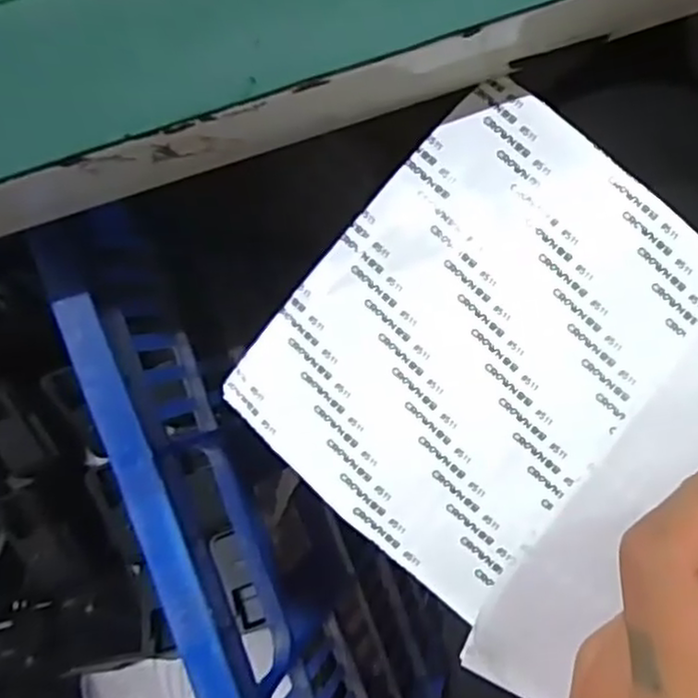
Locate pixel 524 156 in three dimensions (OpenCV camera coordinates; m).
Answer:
(0.066, -0.071, 0.241)

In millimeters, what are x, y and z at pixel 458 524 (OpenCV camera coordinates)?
(44, 66, 260)

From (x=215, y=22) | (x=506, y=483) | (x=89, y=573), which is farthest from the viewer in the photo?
(x=89, y=573)

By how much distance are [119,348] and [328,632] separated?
0.245 metres

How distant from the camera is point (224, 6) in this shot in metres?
0.224

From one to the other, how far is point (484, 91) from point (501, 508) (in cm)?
15.7

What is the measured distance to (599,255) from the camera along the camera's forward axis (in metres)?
0.232

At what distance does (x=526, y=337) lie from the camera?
0.245 metres

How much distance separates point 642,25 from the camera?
0.220 meters

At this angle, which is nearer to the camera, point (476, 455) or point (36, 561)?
point (476, 455)

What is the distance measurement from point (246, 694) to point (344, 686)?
142 millimetres

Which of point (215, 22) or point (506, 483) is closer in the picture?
point (215, 22)

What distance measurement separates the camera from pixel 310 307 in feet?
0.897

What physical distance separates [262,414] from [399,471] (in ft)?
0.194

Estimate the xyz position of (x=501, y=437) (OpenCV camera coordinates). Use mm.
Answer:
(59, 33, 251)

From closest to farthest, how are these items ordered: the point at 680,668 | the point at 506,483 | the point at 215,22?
the point at 680,668, the point at 215,22, the point at 506,483

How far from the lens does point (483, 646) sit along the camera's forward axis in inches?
9.45

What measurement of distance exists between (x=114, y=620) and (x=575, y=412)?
0.347 m

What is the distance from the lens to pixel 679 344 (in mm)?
227

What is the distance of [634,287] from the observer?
9.02 inches

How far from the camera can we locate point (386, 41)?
0.682 ft

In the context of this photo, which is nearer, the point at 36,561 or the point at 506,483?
the point at 506,483

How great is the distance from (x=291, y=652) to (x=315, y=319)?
243 mm
